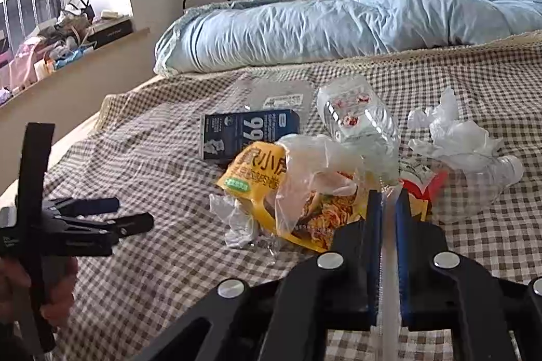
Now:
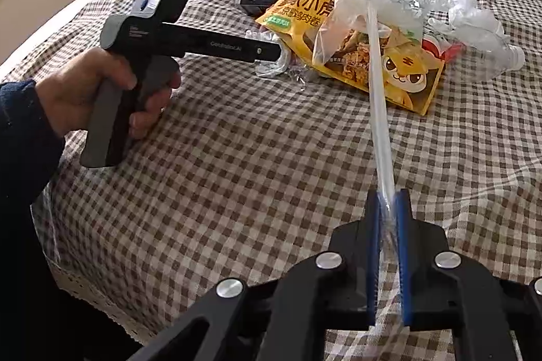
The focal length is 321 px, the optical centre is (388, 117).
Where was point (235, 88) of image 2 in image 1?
[203, 266]
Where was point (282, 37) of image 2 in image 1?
[243, 203]
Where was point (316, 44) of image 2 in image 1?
[277, 213]
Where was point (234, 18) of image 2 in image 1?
[203, 172]
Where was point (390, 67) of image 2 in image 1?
hidden
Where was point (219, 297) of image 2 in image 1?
on the gripper
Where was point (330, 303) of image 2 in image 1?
on the gripper
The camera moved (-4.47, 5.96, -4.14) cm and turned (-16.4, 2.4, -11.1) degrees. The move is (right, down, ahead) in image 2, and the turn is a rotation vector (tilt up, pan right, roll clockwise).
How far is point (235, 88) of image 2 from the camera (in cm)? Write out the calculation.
Same point in image 1: (203, 266)
Lens distortion: too large to triangulate
Depth ≈ 29.4 cm
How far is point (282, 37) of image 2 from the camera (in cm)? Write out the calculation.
Same point in image 1: (243, 203)
Lens distortion: too large to triangulate
Depth ≈ 32.9 cm
